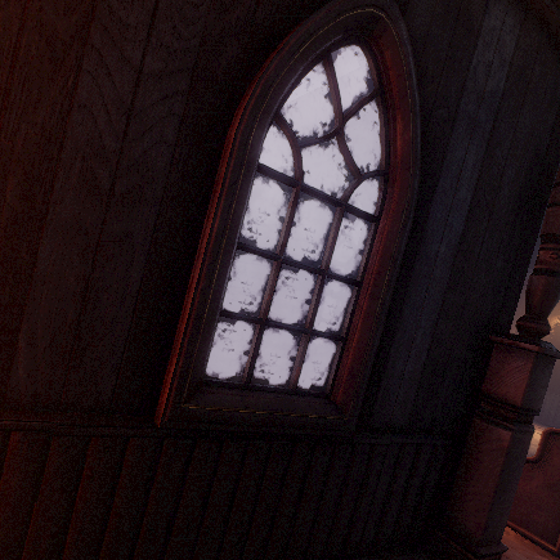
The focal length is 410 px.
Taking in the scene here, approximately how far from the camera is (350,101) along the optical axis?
5.00 metres

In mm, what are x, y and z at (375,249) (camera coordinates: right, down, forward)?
(534, -165, 2395)

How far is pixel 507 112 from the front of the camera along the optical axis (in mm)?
2937

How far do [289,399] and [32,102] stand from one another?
5.58ft

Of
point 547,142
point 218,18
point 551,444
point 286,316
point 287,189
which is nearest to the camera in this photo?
point 218,18

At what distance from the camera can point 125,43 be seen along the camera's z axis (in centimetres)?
159

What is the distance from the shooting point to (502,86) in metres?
2.87

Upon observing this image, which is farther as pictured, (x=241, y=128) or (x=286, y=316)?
(x=286, y=316)

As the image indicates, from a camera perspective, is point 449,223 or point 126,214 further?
point 449,223

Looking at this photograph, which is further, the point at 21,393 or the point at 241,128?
the point at 241,128

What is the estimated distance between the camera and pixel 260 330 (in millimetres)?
2063

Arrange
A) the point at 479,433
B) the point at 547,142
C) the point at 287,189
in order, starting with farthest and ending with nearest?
the point at 287,189
the point at 547,142
the point at 479,433

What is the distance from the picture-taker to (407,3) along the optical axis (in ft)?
7.67

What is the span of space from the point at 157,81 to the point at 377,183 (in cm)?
135

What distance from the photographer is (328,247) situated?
226 cm

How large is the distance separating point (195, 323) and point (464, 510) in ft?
8.25

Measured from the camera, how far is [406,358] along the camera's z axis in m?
2.69

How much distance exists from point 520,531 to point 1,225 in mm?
4614

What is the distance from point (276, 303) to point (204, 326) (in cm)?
405

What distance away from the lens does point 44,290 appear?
1.51 meters

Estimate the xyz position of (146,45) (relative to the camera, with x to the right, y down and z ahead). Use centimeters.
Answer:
(-52, -89, 163)

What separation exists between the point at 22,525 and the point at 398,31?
9.27 ft

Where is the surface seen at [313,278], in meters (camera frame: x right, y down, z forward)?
(0.42, 0.00, 5.38)
